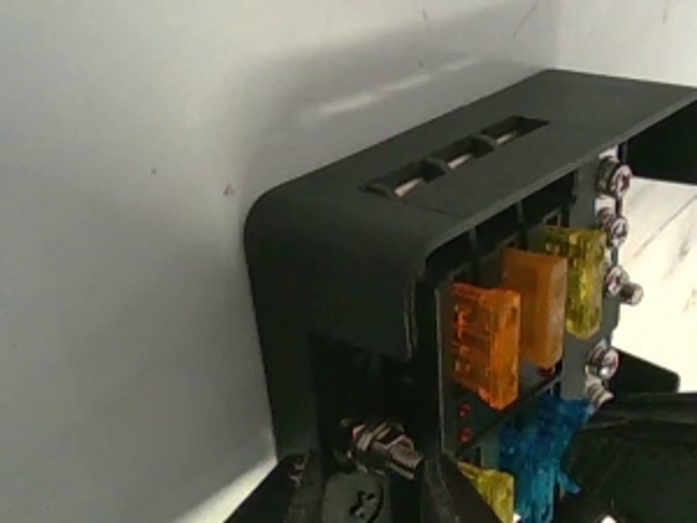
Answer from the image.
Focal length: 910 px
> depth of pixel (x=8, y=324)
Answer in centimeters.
~11.3 cm
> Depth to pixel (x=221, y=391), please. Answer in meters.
~0.143 m
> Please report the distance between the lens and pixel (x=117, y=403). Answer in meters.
~0.129 m
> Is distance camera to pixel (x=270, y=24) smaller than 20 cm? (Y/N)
Y
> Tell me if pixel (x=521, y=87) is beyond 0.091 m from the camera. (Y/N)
Y
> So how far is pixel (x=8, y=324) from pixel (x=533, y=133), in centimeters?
~8.9 cm
